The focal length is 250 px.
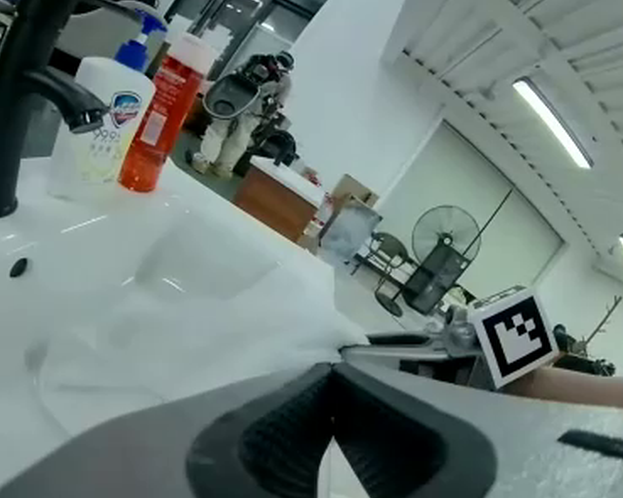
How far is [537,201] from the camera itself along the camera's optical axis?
3464mm

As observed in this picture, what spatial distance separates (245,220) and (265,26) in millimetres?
4706

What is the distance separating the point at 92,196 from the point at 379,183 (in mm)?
3770

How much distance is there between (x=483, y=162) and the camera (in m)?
3.49

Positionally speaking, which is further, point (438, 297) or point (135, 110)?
point (438, 297)

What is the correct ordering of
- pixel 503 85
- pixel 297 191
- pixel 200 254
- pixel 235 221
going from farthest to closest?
pixel 503 85 > pixel 297 191 > pixel 235 221 > pixel 200 254

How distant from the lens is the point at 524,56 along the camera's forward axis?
156.2cm

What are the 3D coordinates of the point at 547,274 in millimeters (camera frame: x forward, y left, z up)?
(3829, -4548, -540)

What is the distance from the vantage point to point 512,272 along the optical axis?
4018 mm

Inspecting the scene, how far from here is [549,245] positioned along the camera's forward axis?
3790 millimetres

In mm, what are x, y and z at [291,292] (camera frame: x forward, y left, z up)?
(347, 28, -60)

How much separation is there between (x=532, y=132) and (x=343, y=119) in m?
2.66

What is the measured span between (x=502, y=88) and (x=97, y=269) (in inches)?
146.32

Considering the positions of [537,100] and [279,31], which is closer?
[537,100]

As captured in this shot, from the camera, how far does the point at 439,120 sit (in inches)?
130.29

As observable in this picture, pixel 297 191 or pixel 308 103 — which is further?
pixel 308 103

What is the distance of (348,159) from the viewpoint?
359.8 centimetres

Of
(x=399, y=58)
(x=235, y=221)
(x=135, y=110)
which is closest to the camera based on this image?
(x=135, y=110)

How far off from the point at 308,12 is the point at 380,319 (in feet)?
15.28

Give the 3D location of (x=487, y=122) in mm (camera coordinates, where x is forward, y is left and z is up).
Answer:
(3201, -2711, 1960)

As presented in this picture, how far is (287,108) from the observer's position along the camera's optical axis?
344.9 centimetres

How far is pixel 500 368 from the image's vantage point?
0.17 meters

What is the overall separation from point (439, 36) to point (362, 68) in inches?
49.69
